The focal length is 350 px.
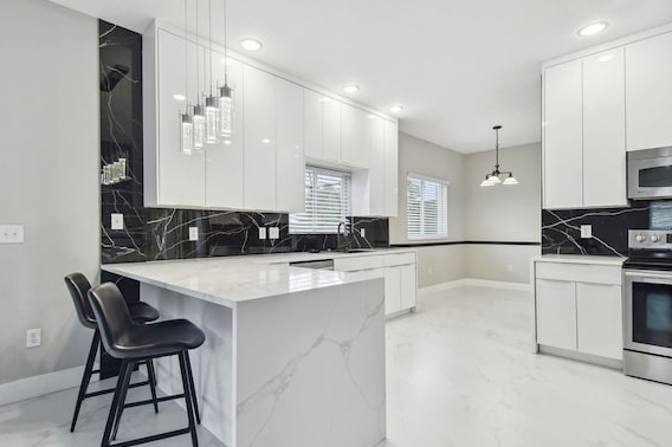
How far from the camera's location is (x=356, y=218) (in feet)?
15.9

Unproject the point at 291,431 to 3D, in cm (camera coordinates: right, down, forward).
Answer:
(-18, 85, 141)

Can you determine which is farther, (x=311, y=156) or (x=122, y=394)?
(x=311, y=156)

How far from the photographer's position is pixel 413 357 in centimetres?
309

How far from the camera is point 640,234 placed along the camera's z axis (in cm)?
323

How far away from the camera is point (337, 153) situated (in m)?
4.05

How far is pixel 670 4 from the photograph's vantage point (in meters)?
2.60

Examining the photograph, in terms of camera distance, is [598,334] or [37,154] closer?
[37,154]

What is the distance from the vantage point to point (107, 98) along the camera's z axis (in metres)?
2.65

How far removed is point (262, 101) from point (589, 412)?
3420 millimetres

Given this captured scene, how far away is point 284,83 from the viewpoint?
3491 millimetres

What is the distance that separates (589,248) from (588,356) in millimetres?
1077

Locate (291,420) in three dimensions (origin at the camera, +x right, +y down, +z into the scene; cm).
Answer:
(-18, 81, 141)

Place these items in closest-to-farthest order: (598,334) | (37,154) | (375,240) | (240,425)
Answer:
(240,425), (37,154), (598,334), (375,240)

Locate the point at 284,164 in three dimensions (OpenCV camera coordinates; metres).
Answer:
(-0.52, -0.58, 3.48)

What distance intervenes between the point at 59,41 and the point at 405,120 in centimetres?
399

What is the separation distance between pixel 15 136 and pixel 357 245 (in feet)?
11.9

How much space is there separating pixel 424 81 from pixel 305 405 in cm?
341

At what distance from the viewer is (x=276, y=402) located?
1.36 m

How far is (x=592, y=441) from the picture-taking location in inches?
74.2

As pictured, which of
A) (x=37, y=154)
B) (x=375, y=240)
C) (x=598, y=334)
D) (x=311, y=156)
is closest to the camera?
(x=37, y=154)

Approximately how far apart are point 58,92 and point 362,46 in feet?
7.76
